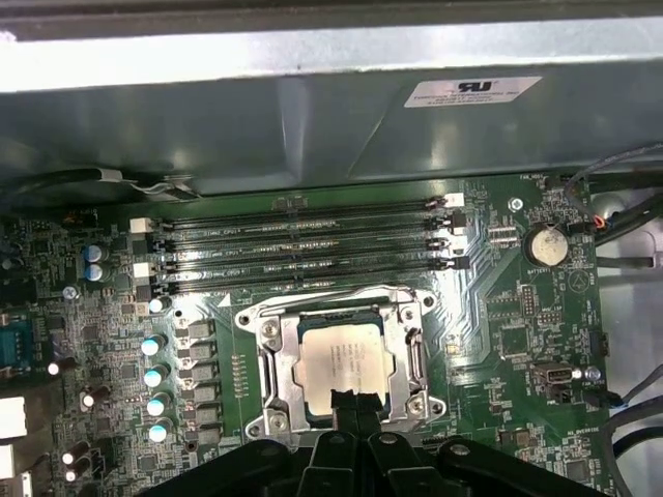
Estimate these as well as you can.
| the surface at (287, 459) or the coin battery at (546, 245) in front | surface at (287, 459) |
| the surface at (578, 245) camera range (millimeters) | 224 |
| the surface at (301, 383) range from camera (millimeters) | 205 |
| measured depth of the cpu at (342, 357) (millimeters) | 205 |
| the surface at (442, 257) camera depth (millimeters) | 212 |
| distance between the coin battery at (546, 245) and the surface at (301, 383) (millimeters) | 147 |
